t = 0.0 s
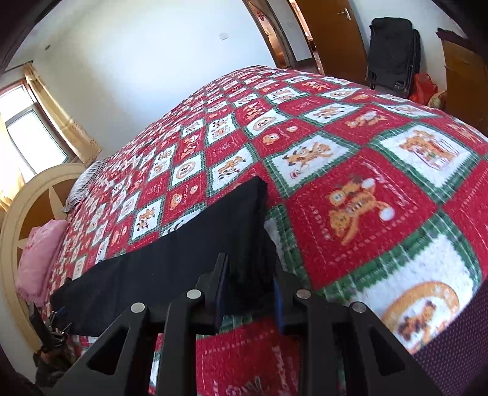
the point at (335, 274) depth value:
8.8 centimetres
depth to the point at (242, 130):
38.3 centimetres
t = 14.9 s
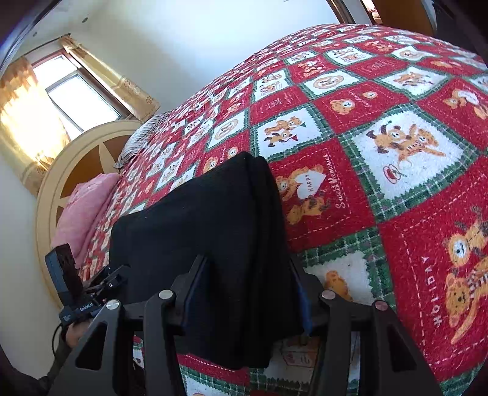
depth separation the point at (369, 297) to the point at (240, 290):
2.7 centimetres
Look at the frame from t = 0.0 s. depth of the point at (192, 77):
178.3 centimetres
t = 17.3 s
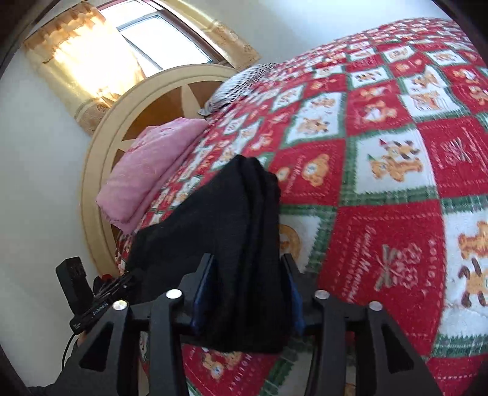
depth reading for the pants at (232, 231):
12.7 centimetres
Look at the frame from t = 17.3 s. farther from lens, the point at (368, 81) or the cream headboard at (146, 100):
the cream headboard at (146, 100)
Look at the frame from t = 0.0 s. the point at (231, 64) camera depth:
176.7 centimetres
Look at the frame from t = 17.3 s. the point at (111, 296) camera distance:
18.4 centimetres
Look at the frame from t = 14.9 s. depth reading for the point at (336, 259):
9.5 centimetres
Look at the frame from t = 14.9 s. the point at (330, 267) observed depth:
9.5 centimetres
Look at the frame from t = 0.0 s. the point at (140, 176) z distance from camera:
49.8 centimetres
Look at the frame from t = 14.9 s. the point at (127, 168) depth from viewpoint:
91.8 centimetres
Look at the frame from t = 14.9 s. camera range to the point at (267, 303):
9.6 centimetres
